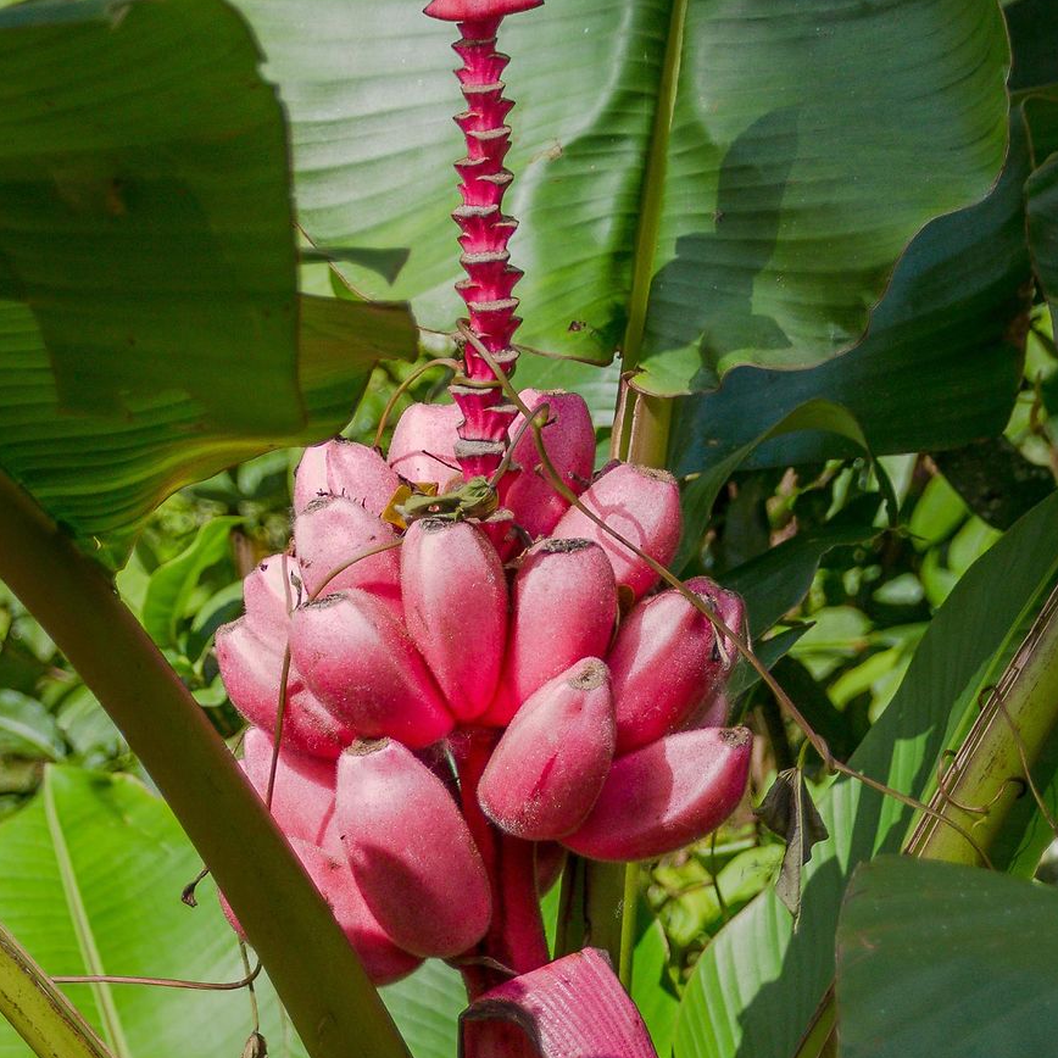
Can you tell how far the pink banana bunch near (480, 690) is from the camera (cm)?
87.4cm

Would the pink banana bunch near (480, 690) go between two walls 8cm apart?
no

